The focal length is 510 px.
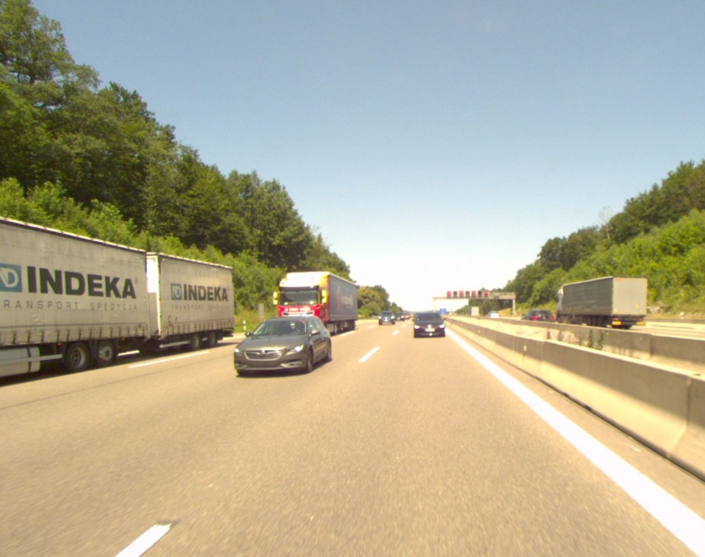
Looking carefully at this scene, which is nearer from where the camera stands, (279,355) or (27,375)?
(279,355)

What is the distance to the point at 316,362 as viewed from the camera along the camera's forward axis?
14.0 metres

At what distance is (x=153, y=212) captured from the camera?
72.5 metres

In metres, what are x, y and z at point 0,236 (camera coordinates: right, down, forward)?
(-8.15, -0.90, 13.45)

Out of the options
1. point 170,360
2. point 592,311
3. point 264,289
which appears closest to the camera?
point 170,360

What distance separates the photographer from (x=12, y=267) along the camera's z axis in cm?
1370

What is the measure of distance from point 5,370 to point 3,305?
5.14 ft

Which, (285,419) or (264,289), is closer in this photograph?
(285,419)

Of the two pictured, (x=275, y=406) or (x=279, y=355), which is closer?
(x=275, y=406)

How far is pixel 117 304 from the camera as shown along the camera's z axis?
17737 mm

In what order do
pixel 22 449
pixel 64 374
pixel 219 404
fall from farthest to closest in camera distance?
pixel 64 374 → pixel 219 404 → pixel 22 449

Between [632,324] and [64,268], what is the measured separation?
108ft

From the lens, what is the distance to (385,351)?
20155mm

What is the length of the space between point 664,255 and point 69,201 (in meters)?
72.8

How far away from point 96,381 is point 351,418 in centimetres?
924

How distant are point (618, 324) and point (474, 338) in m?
17.3

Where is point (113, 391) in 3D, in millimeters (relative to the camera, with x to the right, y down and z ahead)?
(-5238, 2612, 12160)

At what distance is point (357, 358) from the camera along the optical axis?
57.3 ft

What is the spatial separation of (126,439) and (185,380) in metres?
6.47

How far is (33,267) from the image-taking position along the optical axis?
14370 millimetres

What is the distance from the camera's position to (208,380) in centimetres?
1354

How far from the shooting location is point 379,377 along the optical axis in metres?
12.3

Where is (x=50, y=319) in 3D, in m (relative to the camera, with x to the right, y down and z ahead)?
(-7.84, 1.16, 14.76)
